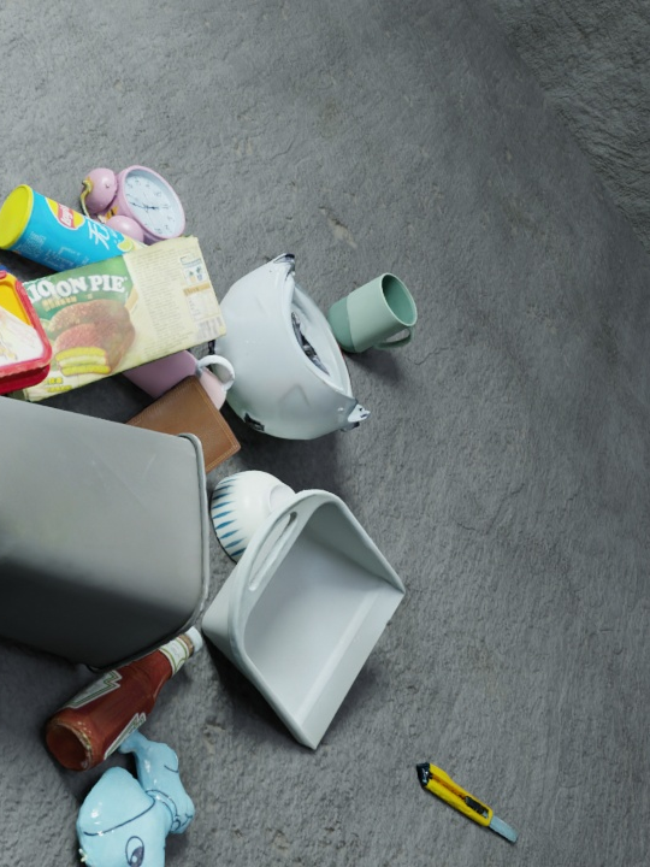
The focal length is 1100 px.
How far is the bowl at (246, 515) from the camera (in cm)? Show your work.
Opposite edges: (288, 485), (227, 555)
True span across the line of sight ≈ 10.7 cm
Span in the image = √((288 - 227)² + (555 - 485)²) = 93 px
Distance = focal length × true span / span in the image = 1100 × 10.7 / 93 = 126.6 cm
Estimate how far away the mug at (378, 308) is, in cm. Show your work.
Opposite edges: (336, 341), (414, 299)
True span across the line of sight ≈ 12.8 cm
Span in the image = √((414 - 336)² + (341 - 299)²) = 89 px
Distance = focal length × true span / span in the image = 1100 × 12.8 / 89 = 158.2 cm
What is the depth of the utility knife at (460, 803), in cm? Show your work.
Opposite edges: (415, 768), (518, 838)
True span across the line of sight ≈ 15.6 cm
Span in the image = √((518 - 415)² + (838 - 768)²) = 125 px
Distance = focal length × true span / span in the image = 1100 × 15.6 / 125 = 137.3 cm
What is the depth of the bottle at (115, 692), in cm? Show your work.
Opposite edges: (53, 758), (201, 636)
True span across the line of sight ≈ 18.2 cm
Span in the image = √((201 - 53)² + (758 - 636)²) = 192 px
Distance = focal length × true span / span in the image = 1100 × 18.2 / 192 = 104.3 cm
